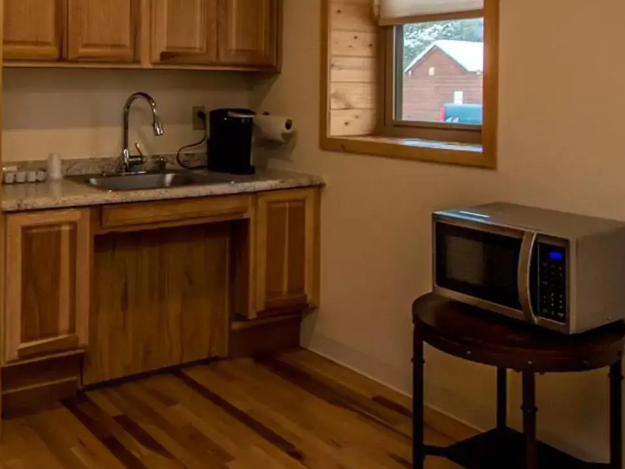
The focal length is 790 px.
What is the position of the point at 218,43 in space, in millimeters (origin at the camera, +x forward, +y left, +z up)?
(3786, 464, 935)

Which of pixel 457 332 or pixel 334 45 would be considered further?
pixel 334 45

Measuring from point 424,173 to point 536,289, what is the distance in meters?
1.02

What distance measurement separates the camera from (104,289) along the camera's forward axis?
3473mm

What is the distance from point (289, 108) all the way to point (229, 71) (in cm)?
40

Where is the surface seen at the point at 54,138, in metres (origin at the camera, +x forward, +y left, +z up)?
(3.63, 1.23, 0.46)

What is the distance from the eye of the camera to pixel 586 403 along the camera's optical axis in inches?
113

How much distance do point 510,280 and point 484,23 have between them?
105 centimetres

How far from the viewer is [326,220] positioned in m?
3.89

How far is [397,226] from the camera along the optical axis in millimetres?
3502

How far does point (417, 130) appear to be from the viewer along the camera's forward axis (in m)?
3.73

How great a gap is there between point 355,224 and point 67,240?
133 cm

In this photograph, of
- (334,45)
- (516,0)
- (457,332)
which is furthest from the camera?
(334,45)

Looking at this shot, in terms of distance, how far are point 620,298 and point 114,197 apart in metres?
1.86

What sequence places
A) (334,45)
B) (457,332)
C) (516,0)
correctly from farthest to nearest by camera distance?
1. (334,45)
2. (516,0)
3. (457,332)

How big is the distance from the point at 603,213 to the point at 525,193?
0.30 m

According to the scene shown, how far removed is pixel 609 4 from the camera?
2.66 m

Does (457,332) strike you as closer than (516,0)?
Yes

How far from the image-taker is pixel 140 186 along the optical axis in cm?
383

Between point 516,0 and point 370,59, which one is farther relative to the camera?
point 370,59

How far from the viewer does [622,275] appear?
2.57 meters

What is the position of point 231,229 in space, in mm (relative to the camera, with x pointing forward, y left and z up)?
(3813, 400, 29)

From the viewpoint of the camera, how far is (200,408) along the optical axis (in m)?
3.34
